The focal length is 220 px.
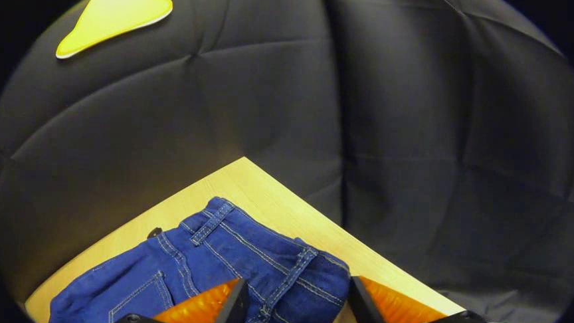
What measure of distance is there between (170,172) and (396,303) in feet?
1.105

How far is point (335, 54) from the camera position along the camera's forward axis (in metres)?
0.412

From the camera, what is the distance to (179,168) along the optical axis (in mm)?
309

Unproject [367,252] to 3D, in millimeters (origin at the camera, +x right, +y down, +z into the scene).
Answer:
(80, 101, 182)

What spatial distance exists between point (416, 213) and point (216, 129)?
0.506 m

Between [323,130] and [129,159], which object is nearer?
[129,159]

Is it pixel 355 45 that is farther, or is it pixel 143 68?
pixel 355 45

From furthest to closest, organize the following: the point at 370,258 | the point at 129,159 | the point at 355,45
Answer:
the point at 355,45, the point at 129,159, the point at 370,258

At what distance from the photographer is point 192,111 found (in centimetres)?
28.4

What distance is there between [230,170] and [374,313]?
1.064 ft

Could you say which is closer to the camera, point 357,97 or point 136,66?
point 136,66

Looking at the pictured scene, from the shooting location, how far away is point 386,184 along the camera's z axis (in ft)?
1.605

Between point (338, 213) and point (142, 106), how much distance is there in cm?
59.4

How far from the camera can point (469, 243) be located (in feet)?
1.212

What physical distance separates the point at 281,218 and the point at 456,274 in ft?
2.023

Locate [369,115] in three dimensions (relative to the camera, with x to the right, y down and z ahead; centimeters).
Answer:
(18.5, -12.3, 45.3)

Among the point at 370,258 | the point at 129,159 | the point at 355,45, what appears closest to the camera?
the point at 370,258

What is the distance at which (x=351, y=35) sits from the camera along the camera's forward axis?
373mm

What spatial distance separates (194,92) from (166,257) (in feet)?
0.809

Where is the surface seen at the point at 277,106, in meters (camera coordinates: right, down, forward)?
(-0.018, -0.115, 0.380)

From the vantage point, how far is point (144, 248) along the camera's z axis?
18.6cm

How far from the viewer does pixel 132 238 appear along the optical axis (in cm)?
25.2

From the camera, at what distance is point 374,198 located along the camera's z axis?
530 millimetres
